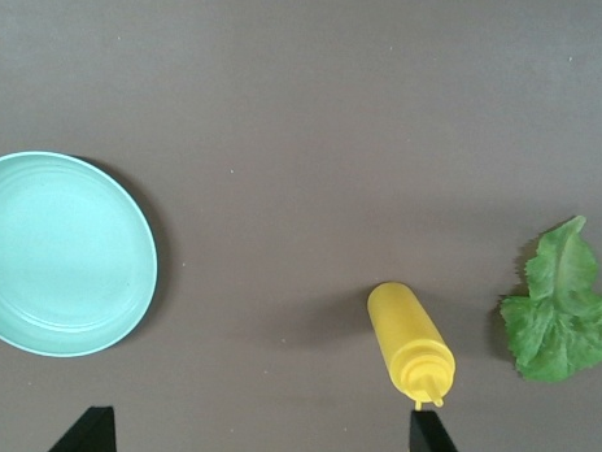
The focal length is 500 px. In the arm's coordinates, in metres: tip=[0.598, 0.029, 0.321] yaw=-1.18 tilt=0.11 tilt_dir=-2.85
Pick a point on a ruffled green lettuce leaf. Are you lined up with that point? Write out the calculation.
Ruffled green lettuce leaf: at (562, 313)
Going straight down, the gripper lands at: (289, 225)
Offset right in the image ≈ 0.266 m
Offset up in the image ≈ -0.088 m
Image right, in the arm's axes = (cos(yaw), sin(yaw)) = (cos(-1.18), sin(-1.18)) = (0.381, -0.925)
Image up, in the arm's axes = (-sin(yaw), cos(yaw)) = (0.925, 0.381)
Move = offset right × image right + offset up × image up = 0.266 × (0.381, -0.925) + (-0.088) × (0.925, 0.381) = (0.020, -0.280) m
Goal = tip + move = (0.598, 0.029) + (0.020, -0.280) = (0.618, -0.251) m
Length of the move = √(0.020² + (-0.280)²) = 0.281 m
Lined up (within 0.02 m)? 0.281 ≥ 0.02, so no
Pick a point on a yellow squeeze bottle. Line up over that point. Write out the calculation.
Yellow squeeze bottle: at (409, 340)
Going straight down, the gripper lands at: (289, 225)
Offset right in the image ≈ 0.090 m
Offset up in the image ≈ -0.061 m
Image right, in the arm's axes = (cos(yaw), sin(yaw)) = (cos(-1.18), sin(-1.18)) = (0.381, -0.925)
Image up, in the arm's axes = (-sin(yaw), cos(yaw)) = (0.925, 0.381)
Move = offset right × image right + offset up × image up = 0.090 × (0.381, -0.925) + (-0.061) × (0.925, 0.381) = (-0.022, -0.106) m
Goal = tip + move = (0.598, 0.029) + (-0.022, -0.106) = (0.576, -0.077) m
Length of the move = √((-0.022)² + (-0.106)²) = 0.108 m
Lined up already (within 0.02 m)? 0.108 ≥ 0.02, so no
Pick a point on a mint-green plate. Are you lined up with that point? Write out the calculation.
Mint-green plate: at (48, 252)
Going straight down, the gripper lands at: (289, 225)
Offset right in the image ≈ -0.232 m
Offset up in the image ≈ -0.025 m
Image right, in the arm's axes = (cos(yaw), sin(yaw)) = (cos(-1.18), sin(-1.18)) = (0.381, -0.925)
Image up, in the arm's axes = (-sin(yaw), cos(yaw)) = (0.925, 0.381)
Move = offset right × image right + offset up × image up = -0.232 × (0.381, -0.925) + (-0.025) × (0.925, 0.381) = (-0.112, 0.205) m
Goal = tip + move = (0.598, 0.029) + (-0.112, 0.205) = (0.486, 0.234) m
Length of the move = √((-0.112)² + 0.205²) = 0.234 m
Lined up (within 0.02 m)? 0.234 ≥ 0.02, so no
